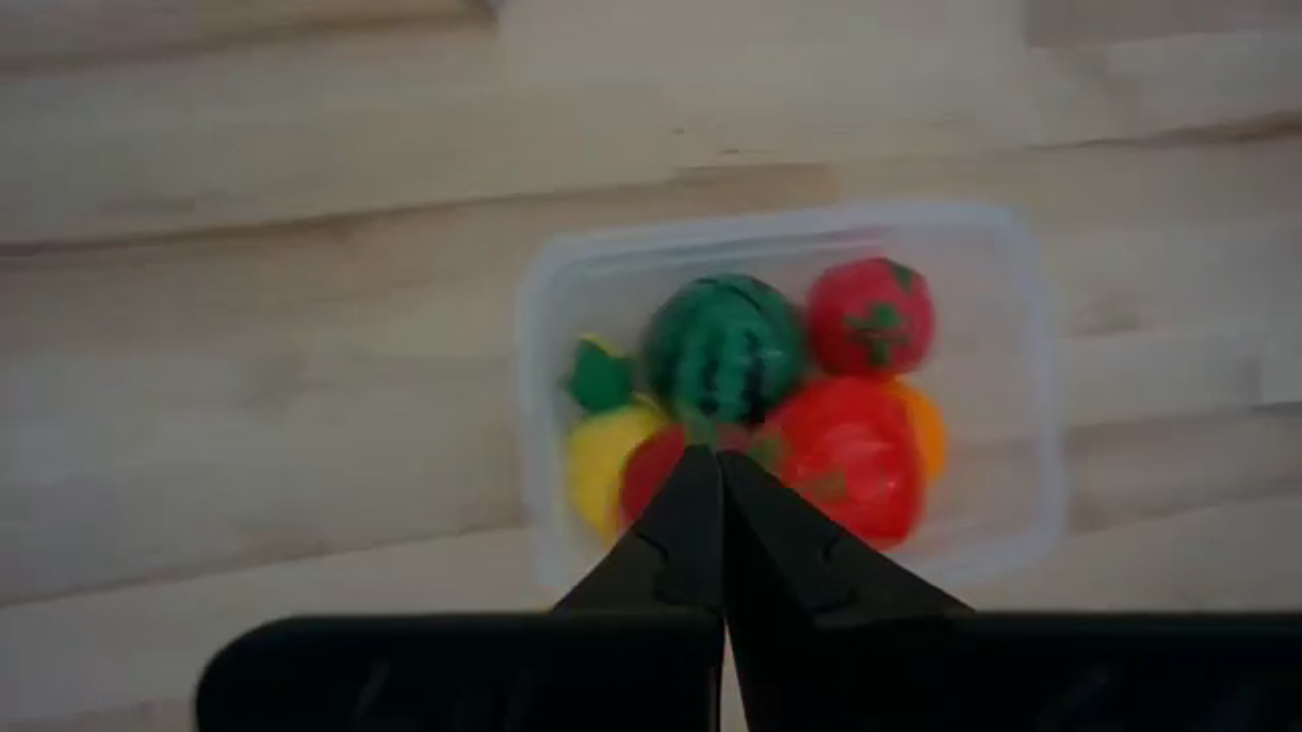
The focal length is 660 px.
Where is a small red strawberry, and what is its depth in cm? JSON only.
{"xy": [869, 312], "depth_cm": 22.4}
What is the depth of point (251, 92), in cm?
26.5
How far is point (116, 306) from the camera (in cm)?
25.9
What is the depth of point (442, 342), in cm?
27.5
